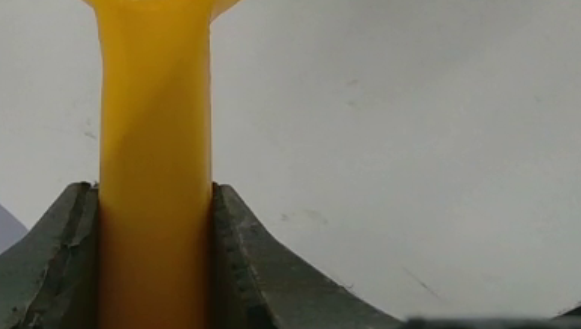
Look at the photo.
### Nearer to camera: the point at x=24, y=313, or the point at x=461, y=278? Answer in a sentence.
Depth-wise, of the point at x=24, y=313 and the point at x=461, y=278, the nearer is the point at x=24, y=313.

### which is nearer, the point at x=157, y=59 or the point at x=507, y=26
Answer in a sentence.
Between the point at x=507, y=26 and the point at x=157, y=59, the nearer to the camera turns out to be the point at x=157, y=59.

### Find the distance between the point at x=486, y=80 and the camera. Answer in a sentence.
The point at x=486, y=80 lies at roughly 11 in from the camera.

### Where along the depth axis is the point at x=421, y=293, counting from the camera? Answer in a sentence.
In this image, the depth of the point at x=421, y=293 is roughly 15 in.

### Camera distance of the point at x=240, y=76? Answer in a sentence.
The point at x=240, y=76 is at a depth of 13 in.

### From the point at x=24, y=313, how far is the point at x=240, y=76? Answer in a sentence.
Between the point at x=24, y=313 and the point at x=240, y=76, the distance is 11 in.

